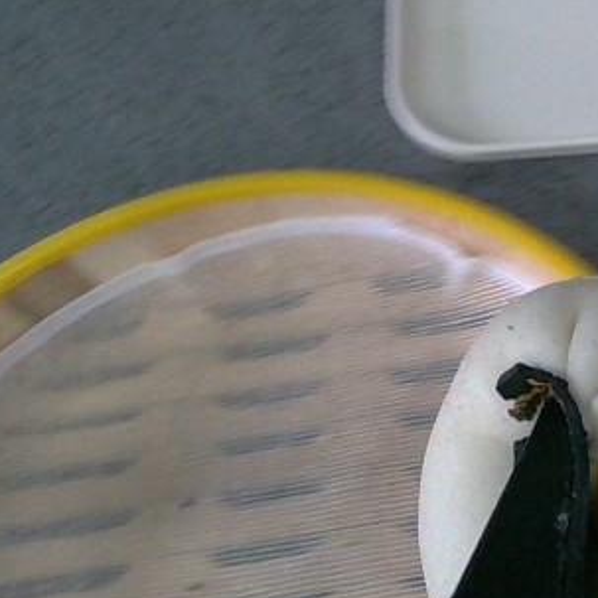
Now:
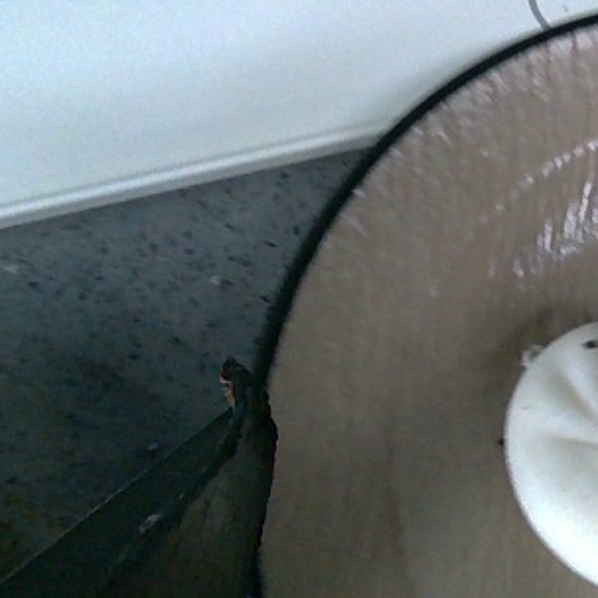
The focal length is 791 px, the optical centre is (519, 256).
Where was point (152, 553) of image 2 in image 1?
on the gripper
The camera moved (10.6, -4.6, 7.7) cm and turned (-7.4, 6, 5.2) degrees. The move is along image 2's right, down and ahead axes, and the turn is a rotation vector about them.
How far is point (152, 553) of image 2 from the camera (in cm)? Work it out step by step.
In image 1: it moves with the camera, so can't triangulate
Depth by eye ≈ 7.2 cm
